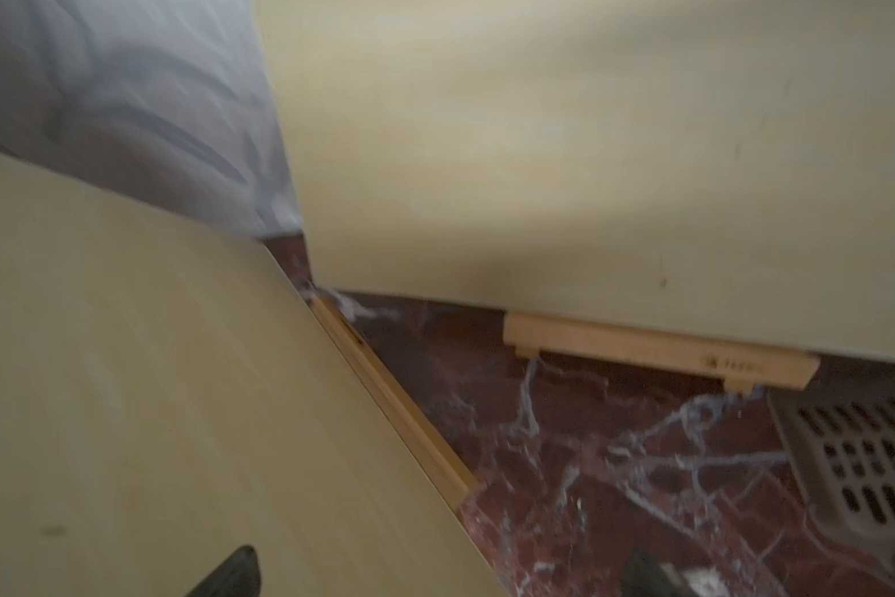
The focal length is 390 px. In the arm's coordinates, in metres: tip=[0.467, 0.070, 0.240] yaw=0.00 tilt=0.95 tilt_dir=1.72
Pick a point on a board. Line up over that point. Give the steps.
Board: at (719, 167)
Going straight down, the gripper lands at: (497, 557)
Offset right in the image ≈ 0.140 m
Offset up in the image ≈ 0.177 m
Image right, in the arm's axes = (cos(yaw), sin(yaw)) = (cos(0.00), sin(0.00)) = (1.000, 0.000)
Image up, in the arm's axes = (-sin(yaw), cos(yaw)) = (0.000, 1.000)
Move = offset right × image right + offset up × image up = 0.140 × (1.000, 0.000) + 0.177 × (0.000, 1.000) = (0.140, 0.177) m
Goal = tip + move = (0.467, 0.070) + (0.140, 0.177) = (0.607, 0.247) m
Distance to move = √(0.140² + 0.177²) = 0.226 m
Lined up already (within 0.02 m)? 0.226 ≥ 0.02, so no
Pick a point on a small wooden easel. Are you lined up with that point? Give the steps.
Small wooden easel: at (746, 366)
Going straight down, the gripper lands at: (497, 557)
Offset right in the image ≈ 0.173 m
Offset up in the image ≈ 0.106 m
Image right, in the arm's axes = (cos(yaw), sin(yaw)) = (cos(0.00), sin(0.00)) = (1.000, 0.000)
Image up, in the arm's axes = (-sin(yaw), cos(yaw)) = (0.000, 1.000)
Move = offset right × image right + offset up × image up = 0.173 × (1.000, 0.000) + 0.106 × (0.000, 1.000) = (0.173, 0.106) m
Goal = tip + move = (0.467, 0.070) + (0.173, 0.106) = (0.640, 0.176) m
Distance to move = √(0.173² + 0.106²) = 0.203 m
Lined up (within 0.02 m)? 0.203 ≥ 0.02, so no
